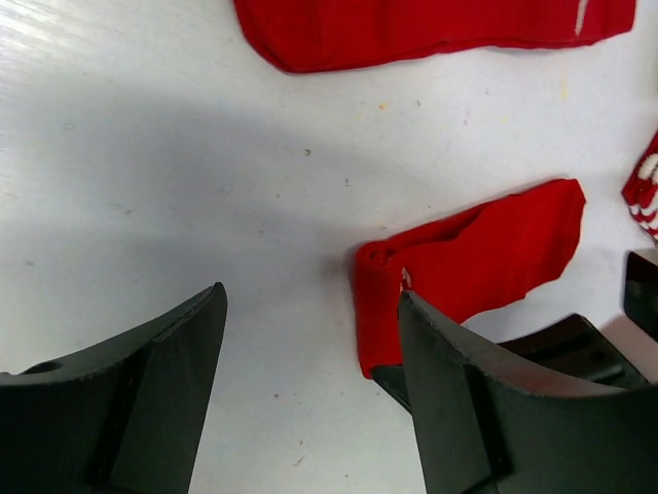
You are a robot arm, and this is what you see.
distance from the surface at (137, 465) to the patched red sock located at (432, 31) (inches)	7.2
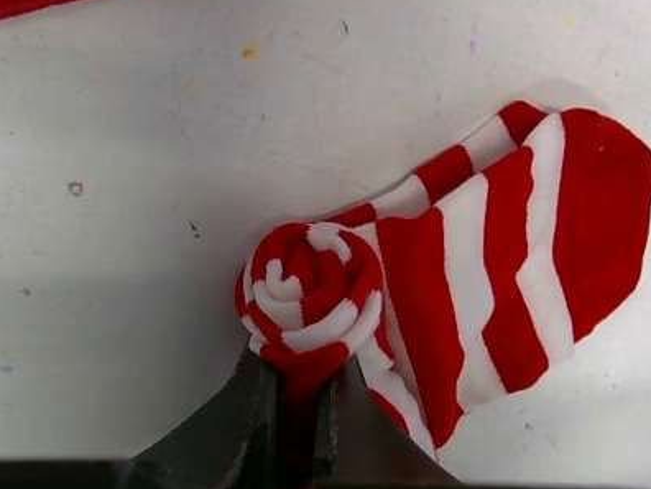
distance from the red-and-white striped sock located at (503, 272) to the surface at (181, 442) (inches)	4.5
